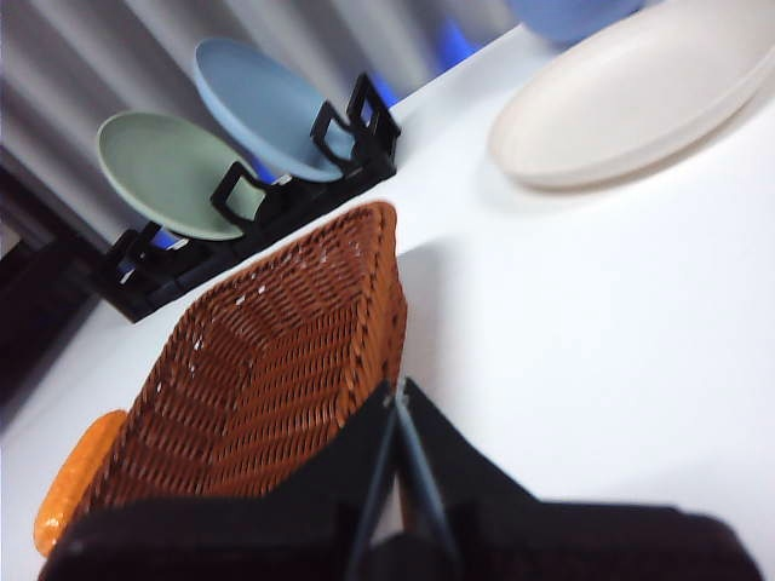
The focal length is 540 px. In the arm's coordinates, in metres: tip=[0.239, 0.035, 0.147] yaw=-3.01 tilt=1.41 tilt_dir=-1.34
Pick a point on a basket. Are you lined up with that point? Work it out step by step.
Basket: at (267, 375)
Spot straight below the gripper: below the image
Gap right in the image ~ -0.168 m
Gap up in the image ~ 0.214 m
Image right, in the arm's axes = (cos(yaw), sin(yaw)) = (cos(-3.01), sin(-3.01)) = (-0.991, -0.131)
Image up, in the arm's axes = (-sin(yaw), cos(yaw)) = (0.131, -0.991)
Move = gap right * image right + gap up * image up = -0.168 * (-0.991, -0.131) + 0.214 * (0.131, -0.991) = (0.195, -0.190) m
Goal = tip + move = (0.239, 0.035) + (0.195, -0.190) = (0.434, -0.155) m
Distance to move = sqrt(0.195**2 + (-0.190)**2) = 0.272 m
Lined up (within 0.02 m)? 0.272 >= 0.02, so no
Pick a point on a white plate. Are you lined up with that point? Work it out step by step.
White plate: at (630, 90)
Spot straight below the gripper: below the image
Gap right in the image ~ 0.152 m
Gap up in the image ~ 0.344 m
Image right, in the arm's axes = (cos(yaw), sin(yaw)) = (cos(-3.01), sin(-3.01)) = (-0.991, -0.131)
Image up, in the arm's axes = (-sin(yaw), cos(yaw)) = (0.131, -0.991)
Move = gap right * image right + gap up * image up = 0.152 * (-0.991, -0.131) + 0.344 * (0.131, -0.991) = (-0.106, -0.361) m
Goal = tip + move = (0.239, 0.035) + (-0.106, -0.361) = (0.133, -0.326) m
Distance to move = sqrt((-0.106)**2 + (-0.361)**2) = 0.376 m
Lined up (within 0.02 m)? 0.376 >= 0.02, so no
